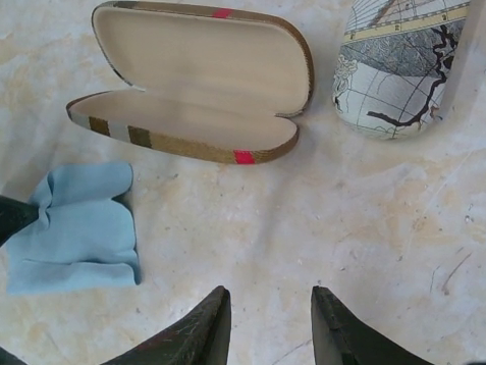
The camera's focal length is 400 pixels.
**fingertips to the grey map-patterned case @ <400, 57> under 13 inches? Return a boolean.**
True

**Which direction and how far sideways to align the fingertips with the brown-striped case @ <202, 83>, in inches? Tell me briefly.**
About 2.1 inches to the left, I think.

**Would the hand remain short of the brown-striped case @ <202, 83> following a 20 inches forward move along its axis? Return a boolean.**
False

